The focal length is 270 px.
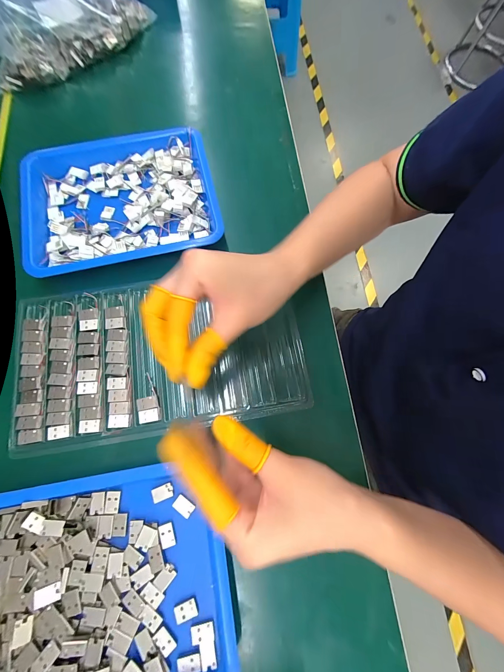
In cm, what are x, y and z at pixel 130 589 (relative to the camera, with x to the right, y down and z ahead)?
(-10.1, 21.1, 22.4)

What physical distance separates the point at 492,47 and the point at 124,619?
247.0cm

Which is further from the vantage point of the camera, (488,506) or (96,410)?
(96,410)

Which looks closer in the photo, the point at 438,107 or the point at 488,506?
the point at 488,506

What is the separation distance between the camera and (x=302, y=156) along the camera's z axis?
1307 mm

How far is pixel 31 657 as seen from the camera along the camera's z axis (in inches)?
8.10

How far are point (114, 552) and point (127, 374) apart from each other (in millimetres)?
151

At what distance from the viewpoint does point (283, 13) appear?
53.43 inches

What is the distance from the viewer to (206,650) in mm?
215

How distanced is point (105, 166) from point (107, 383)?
10.87 inches

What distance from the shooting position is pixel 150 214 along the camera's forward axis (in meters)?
0.320

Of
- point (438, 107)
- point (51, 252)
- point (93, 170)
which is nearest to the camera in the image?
point (51, 252)

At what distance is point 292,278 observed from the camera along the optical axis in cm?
20.5

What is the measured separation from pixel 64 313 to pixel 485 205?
397 mm

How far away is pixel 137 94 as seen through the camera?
437 mm

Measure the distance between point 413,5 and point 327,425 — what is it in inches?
106.37

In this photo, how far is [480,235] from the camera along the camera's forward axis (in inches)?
8.36

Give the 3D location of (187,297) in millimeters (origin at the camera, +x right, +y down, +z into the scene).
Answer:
(-43, -26, 179)

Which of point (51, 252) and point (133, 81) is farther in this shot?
point (133, 81)

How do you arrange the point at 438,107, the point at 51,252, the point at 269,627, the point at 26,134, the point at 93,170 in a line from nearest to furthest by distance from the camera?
the point at 269,627 < the point at 51,252 < the point at 93,170 < the point at 26,134 < the point at 438,107

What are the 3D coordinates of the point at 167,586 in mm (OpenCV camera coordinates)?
(-70, 209, 225)

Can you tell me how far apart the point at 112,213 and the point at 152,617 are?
1.324 feet

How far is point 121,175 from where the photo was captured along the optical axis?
1.107 ft
